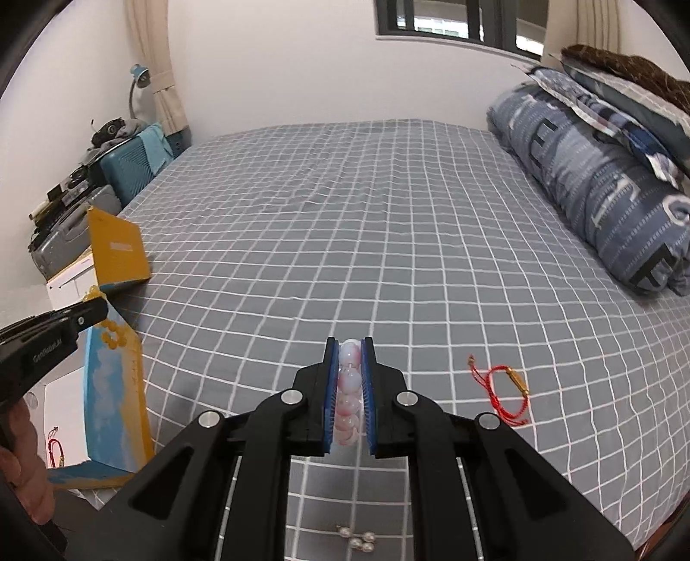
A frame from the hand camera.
Q1. How far away does the point at (374, 378) sit from the point where this was shot (cm)?
A1. 8.5 cm

Q2. How far is the point at (501, 131) beyond the point at (479, 196) as seen from the camera (cm)?
A2. 17.1 cm

Q3. distance from camera to the point at (199, 295) (cm)?
A3. 38.9 cm

Q4. Would you say the point at (380, 373) is behind the point at (492, 369), depth-wise, from the camera's view?
A4. No

Q5. If I'm looking through this camera, how far away is the point at (484, 358) (cm)?
A5. 28.5 cm

Q6. Q: distance between the point at (484, 358) and the point at (479, 196) (cm)?
A6. 47.1 cm

Q7. Estimate the true distance between the point at (374, 378) and the point at (492, 369). In cm, please.
A7. 25.4 cm

